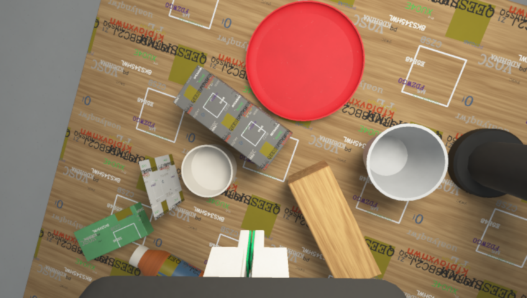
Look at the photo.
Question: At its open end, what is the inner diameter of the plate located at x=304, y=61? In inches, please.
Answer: 6.1

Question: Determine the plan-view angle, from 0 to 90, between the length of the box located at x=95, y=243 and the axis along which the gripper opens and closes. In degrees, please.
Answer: 25

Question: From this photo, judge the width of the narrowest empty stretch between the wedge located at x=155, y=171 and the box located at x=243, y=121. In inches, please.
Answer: 3.1

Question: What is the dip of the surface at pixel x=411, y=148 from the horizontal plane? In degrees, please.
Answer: 80

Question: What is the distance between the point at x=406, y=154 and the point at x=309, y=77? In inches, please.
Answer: 6.6

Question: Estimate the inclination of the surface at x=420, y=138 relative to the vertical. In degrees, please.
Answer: 10

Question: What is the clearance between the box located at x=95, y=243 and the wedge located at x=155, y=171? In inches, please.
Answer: 0.8

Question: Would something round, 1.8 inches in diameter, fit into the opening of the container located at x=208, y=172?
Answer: Yes.

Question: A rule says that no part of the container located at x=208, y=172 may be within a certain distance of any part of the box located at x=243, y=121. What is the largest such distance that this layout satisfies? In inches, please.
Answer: 0.8

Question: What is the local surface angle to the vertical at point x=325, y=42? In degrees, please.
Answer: 90

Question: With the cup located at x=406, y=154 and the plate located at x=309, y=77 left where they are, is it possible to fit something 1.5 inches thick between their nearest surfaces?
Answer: Yes.

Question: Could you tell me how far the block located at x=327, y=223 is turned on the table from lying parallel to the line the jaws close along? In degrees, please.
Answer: 64

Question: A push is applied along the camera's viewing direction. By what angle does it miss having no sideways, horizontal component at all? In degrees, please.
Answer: 8

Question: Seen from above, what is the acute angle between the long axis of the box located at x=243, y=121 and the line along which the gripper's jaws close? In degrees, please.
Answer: 36

